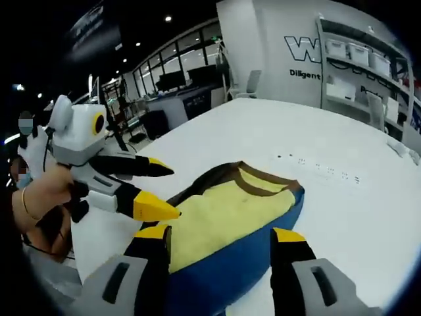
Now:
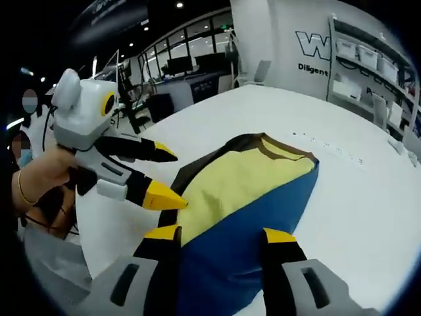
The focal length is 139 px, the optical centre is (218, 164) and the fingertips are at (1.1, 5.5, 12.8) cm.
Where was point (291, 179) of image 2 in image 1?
[267, 222]
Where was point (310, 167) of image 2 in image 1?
[289, 205]
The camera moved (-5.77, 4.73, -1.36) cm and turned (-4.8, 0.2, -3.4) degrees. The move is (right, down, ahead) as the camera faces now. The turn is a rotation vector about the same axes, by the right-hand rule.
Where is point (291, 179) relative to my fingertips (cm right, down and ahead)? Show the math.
Match in image 1: (267, 222)
Lens distortion: too large to triangulate
Estimated depth ≈ 18.3 cm
Right of the camera ≈ 10.7 cm
Down from the camera ≈ 2.2 cm
From the fingertips = (right, down, depth) - fingertips = (10.7, 2.2, 18.3) - (1.1, 5.5, 12.8) = (9.6, -3.3, 5.5) cm
Between the fingers? no
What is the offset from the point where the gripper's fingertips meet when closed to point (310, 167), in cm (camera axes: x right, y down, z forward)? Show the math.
Match in image 1: (289, 205)
Lens distortion: too large to triangulate
Estimated depth ≈ 20.3 cm
Right of the camera ≈ 16.0 cm
Down from the camera ≈ 0.5 cm
From the fingertips = (right, down, depth) - fingertips = (16.0, 0.5, 20.3) - (1.1, 5.5, 12.8) = (14.9, -5.0, 7.5) cm
Between the fingers? no
